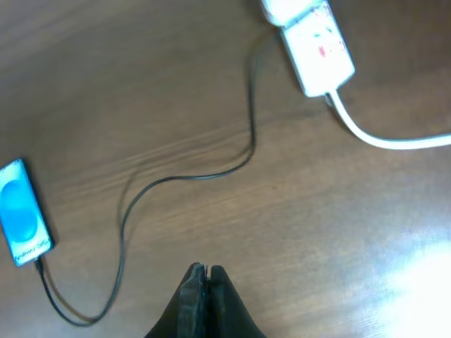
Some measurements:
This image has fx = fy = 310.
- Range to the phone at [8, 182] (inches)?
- approx. 19 inches
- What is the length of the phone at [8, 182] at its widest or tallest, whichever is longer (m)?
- approx. 0.16 meters
